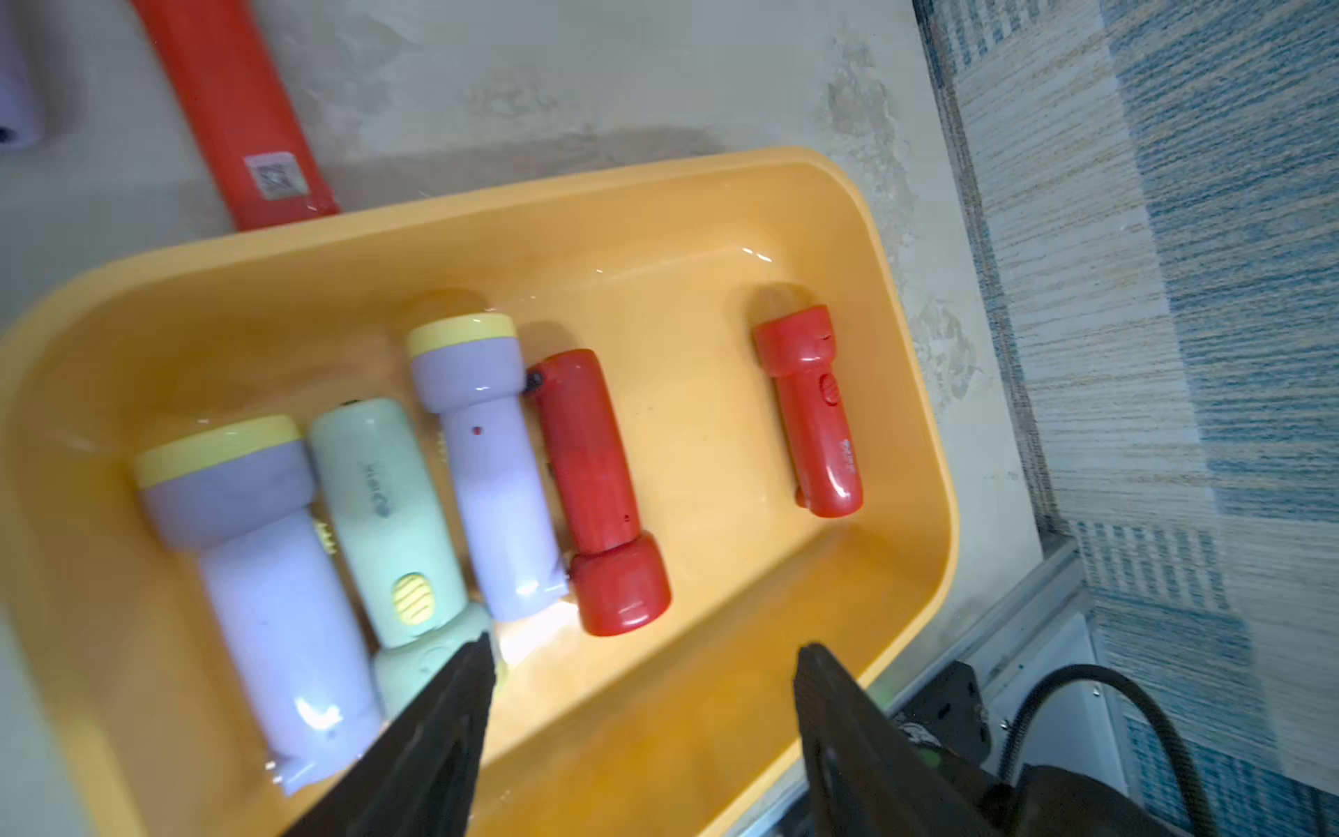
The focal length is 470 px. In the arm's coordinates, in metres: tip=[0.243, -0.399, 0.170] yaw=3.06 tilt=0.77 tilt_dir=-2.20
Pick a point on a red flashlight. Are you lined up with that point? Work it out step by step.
Red flashlight: pixel (621, 582)
Spot straight below the gripper: (529, 580)
Gap right in the picture ≈ 0.038 m
Gap up in the picture ≈ -0.003 m
Picture right, in the arm's axes = (cos(yaw), sin(yaw)) = (cos(3.06), sin(3.06)) = (-0.997, 0.082)
Picture up, in the arm's axes = (-sin(yaw), cos(yaw)) = (-0.082, -0.997)
Move = gap right × picture right + gap up × picture up = 0.038 × (-0.997, 0.082) + (-0.003) × (-0.082, -0.997) = (-0.038, 0.006) m
Target = tip + move = (0.243, -0.399) + (-0.038, 0.006) = (0.205, -0.393) m
Length of the move = √((-0.038)² + 0.006²) = 0.038 m
Lined up (within 0.02 m)? 0.038 ≥ 0.02, so no
